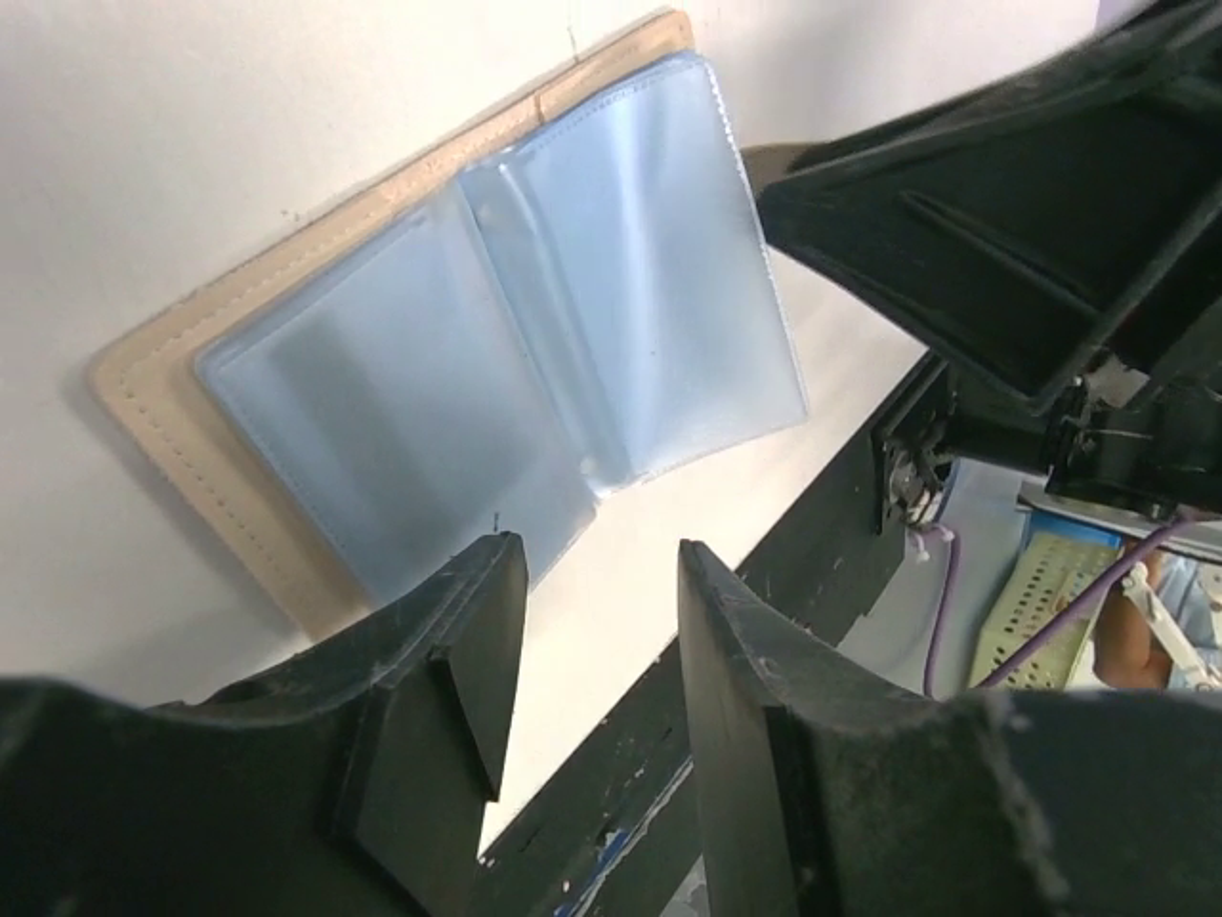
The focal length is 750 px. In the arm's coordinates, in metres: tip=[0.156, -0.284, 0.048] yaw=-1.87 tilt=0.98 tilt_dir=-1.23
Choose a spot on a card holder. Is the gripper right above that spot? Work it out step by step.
Card holder: at (554, 335)
Going straight down, the gripper lands at: (483, 500)
Error right in the picture ≈ 0.020 m
Error up in the picture ≈ 0.036 m
Picture right, in the arm's axes = (cos(yaw), sin(yaw)) = (cos(-1.87), sin(-1.87)) = (-0.295, -0.956)
Picture up, in the arm's axes = (-sin(yaw), cos(yaw)) = (0.956, -0.295)
Move = error right * picture right + error up * picture up = 0.020 * (-0.295, -0.956) + 0.036 * (0.956, -0.295) = (0.029, -0.030) m
Target = tip + move = (0.156, -0.284) + (0.029, -0.030) = (0.185, -0.314) m
Distance to move = sqrt(0.029^2 + (-0.030)^2) = 0.042 m
Lined up (within 0.02 m)? 0.042 >= 0.02, so no
